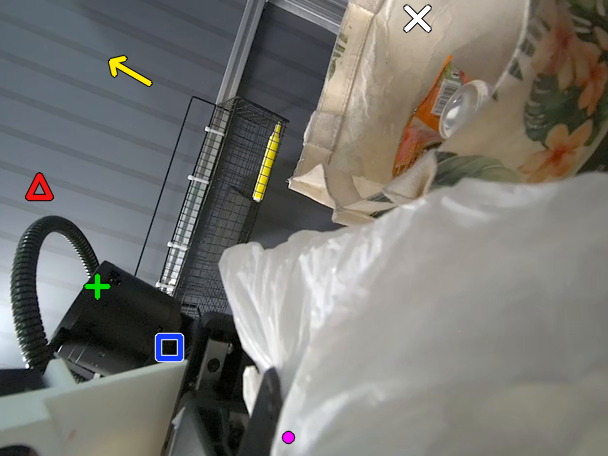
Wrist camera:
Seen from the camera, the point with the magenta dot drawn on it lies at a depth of 7.0 centimetres.
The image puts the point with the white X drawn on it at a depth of 33.7 centimetres.
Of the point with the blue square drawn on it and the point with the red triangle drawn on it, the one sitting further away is the point with the red triangle drawn on it.
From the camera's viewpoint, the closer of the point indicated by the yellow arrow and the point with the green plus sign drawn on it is the point with the green plus sign drawn on it.
